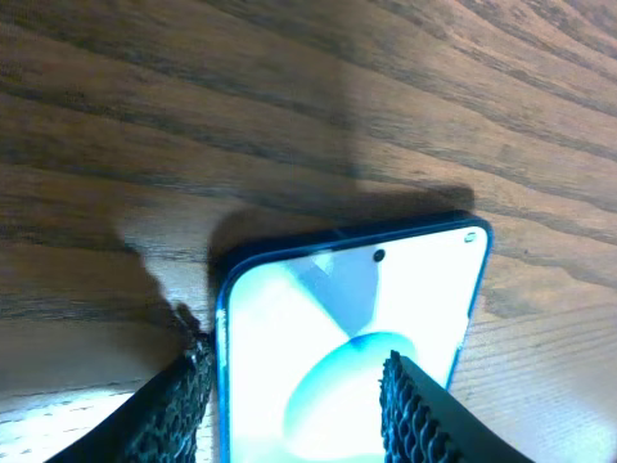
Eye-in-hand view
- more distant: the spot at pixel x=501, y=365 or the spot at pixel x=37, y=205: The spot at pixel x=501, y=365
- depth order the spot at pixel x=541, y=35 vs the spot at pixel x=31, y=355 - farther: The spot at pixel x=541, y=35
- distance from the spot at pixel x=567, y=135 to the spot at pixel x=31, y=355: 14.8cm
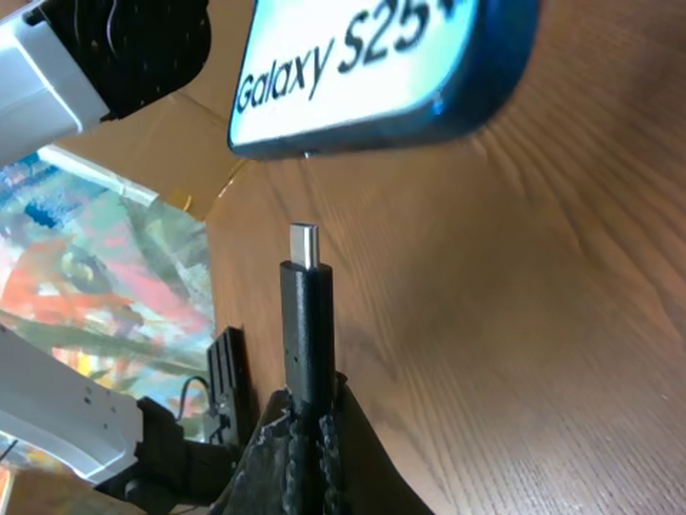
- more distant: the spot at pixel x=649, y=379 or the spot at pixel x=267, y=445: The spot at pixel x=649, y=379
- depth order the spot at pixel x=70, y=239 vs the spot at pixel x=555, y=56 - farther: The spot at pixel x=70, y=239
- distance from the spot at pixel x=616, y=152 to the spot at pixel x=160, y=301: 96.0cm
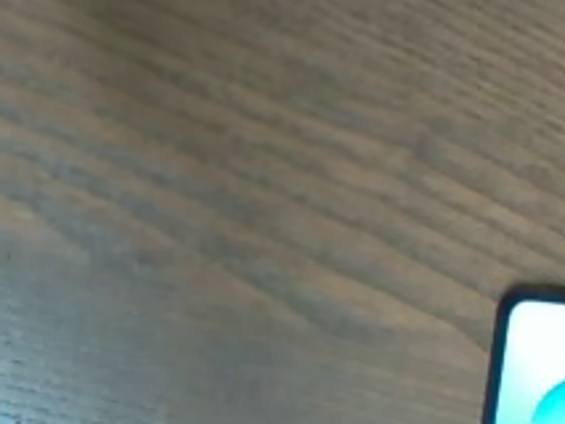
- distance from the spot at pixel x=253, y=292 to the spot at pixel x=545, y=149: 12.2cm
